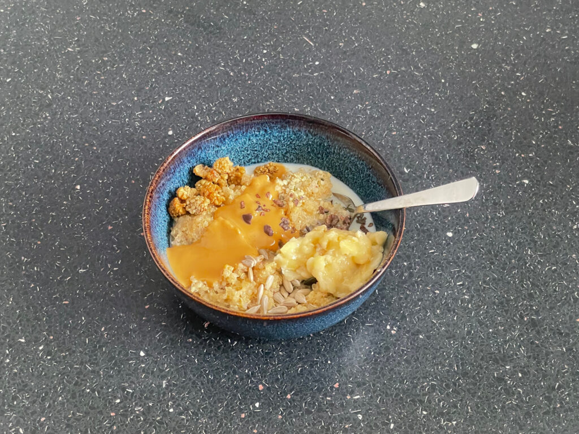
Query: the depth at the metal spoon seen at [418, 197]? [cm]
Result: 49.9 centimetres.
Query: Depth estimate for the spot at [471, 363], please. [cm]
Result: 52.1 centimetres.
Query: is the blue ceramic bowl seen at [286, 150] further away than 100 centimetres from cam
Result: Nope.
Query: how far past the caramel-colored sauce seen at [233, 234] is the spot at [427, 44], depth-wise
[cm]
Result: 16.1 centimetres.
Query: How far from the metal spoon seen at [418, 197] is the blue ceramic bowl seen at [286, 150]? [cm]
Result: 10.5 centimetres.
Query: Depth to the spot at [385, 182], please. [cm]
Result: 52.4 centimetres.
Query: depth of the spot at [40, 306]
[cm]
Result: 54.0 centimetres.
